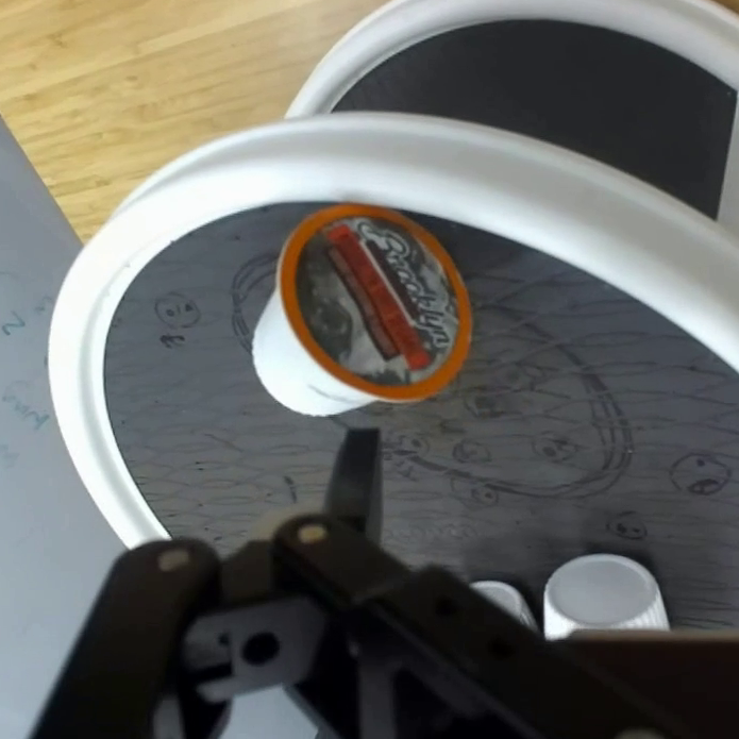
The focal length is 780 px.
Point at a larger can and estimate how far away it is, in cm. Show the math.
Pixel: (605, 588)
Edges: (542, 599), (659, 589)
Size in pixels = √((659 − 542)² + (599 − 589)²) = 117 px
Real size ≈ 3.6 cm
Distance from the camera = focal length × real size / size in pixels = 780 × 3.6 / 117 = 24.0 cm
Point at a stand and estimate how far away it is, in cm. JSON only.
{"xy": [515, 180], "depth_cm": 18.1}
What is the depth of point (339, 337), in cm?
19.4
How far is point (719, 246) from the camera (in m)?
0.184
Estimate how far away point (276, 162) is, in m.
0.194
